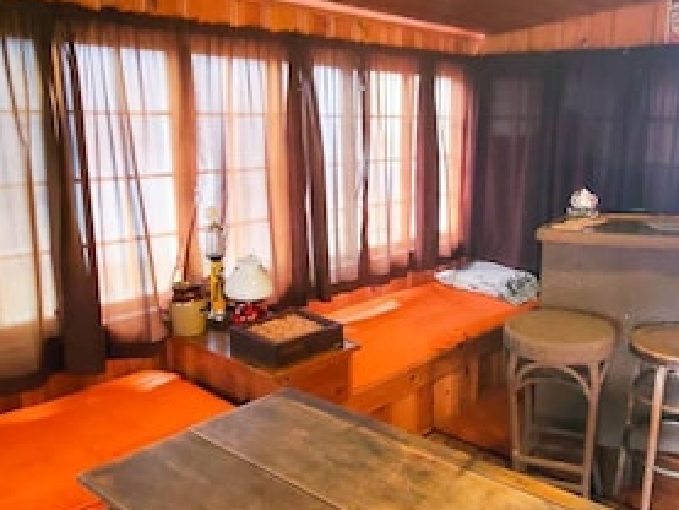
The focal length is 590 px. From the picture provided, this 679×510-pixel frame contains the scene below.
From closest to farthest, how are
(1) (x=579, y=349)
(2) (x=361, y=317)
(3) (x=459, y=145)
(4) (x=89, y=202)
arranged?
1. (1) (x=579, y=349)
2. (4) (x=89, y=202)
3. (2) (x=361, y=317)
4. (3) (x=459, y=145)

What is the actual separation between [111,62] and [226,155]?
0.60 m

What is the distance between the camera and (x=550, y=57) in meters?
3.40

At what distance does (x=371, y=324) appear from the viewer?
3241 millimetres

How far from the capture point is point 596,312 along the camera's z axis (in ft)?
7.83

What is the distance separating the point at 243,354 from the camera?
2422mm

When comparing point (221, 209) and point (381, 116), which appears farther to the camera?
point (381, 116)

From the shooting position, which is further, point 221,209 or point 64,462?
point 221,209

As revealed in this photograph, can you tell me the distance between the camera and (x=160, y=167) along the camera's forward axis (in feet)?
8.71

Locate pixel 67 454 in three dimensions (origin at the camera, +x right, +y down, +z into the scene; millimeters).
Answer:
(-844, 641, 2068)

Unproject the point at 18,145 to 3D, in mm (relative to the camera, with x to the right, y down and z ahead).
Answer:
(-1098, -390, 2280)

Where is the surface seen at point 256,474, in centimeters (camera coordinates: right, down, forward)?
(-17, 49, 137)

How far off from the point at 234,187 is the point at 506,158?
6.03 ft

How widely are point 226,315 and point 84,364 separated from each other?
0.57 metres

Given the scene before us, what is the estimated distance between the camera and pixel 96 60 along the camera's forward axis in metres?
2.39

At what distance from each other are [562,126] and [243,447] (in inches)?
109

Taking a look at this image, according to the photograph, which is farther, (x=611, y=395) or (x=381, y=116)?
(x=381, y=116)

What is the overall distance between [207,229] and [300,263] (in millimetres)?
577

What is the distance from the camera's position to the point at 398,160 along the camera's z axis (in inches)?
142

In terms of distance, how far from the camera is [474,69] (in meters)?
3.81

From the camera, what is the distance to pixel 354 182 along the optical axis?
132 inches

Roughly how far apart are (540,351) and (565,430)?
81cm

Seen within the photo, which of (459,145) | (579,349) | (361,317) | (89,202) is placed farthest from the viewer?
(459,145)
